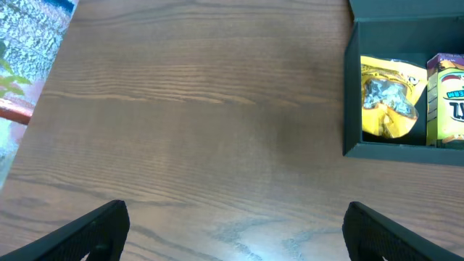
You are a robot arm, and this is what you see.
Input: whats the distance gripper tips -> the yellow candy bag near [394, 80]
Answer in centimetres. Answer in JSON.
Output: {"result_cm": 33.1}
Input: Measure the sideways offset of the box near [408, 30] from the jaws. Answer in centimetres. Answer in JSON. Count right as positive.
Output: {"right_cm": 24.6}
Input: Estimate the camera's range to the box near [408, 30]. Answer in centimetres. Answer in JSON.
Output: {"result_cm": 32.8}
